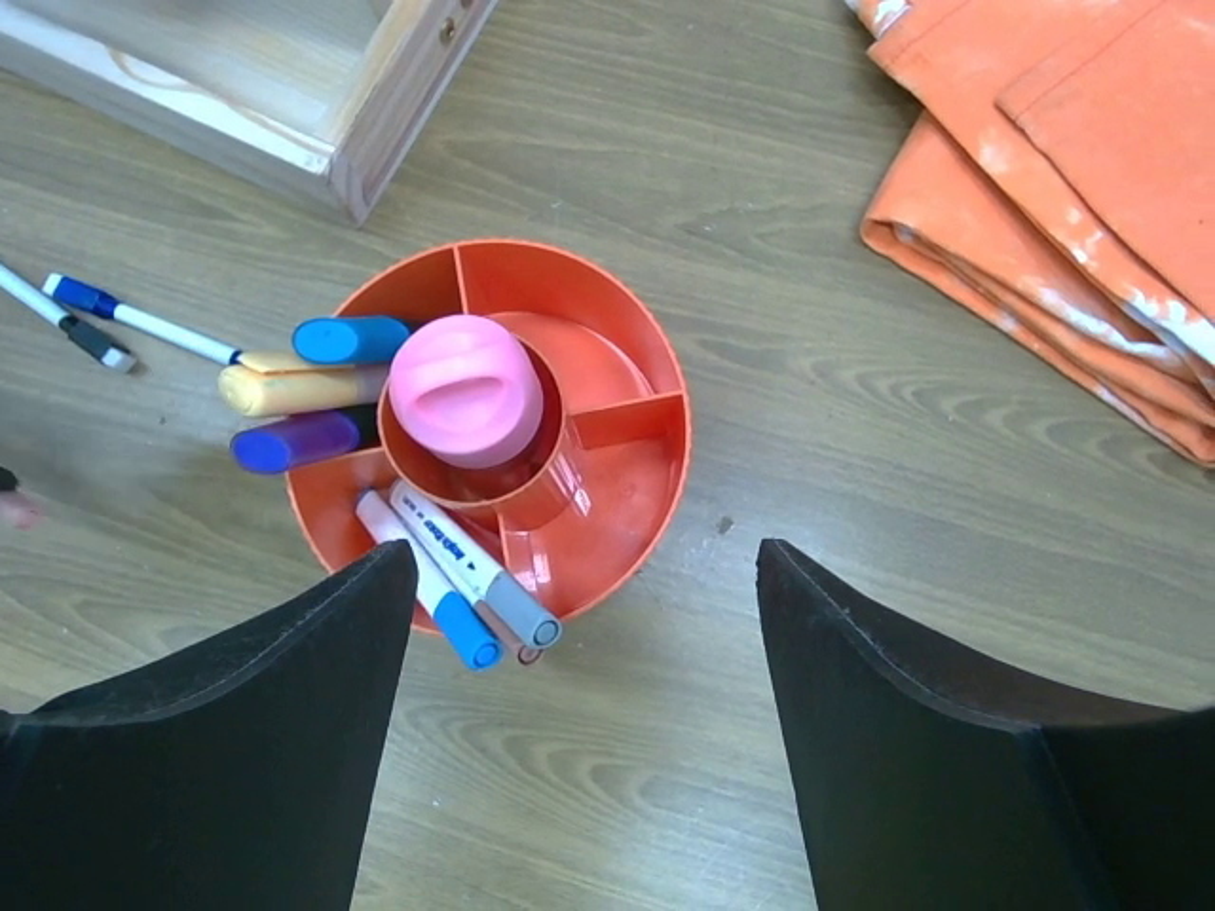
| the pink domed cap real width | 4.6 cm |
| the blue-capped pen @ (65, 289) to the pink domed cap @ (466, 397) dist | 29.6 cm |
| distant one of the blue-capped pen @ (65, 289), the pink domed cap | The blue-capped pen |
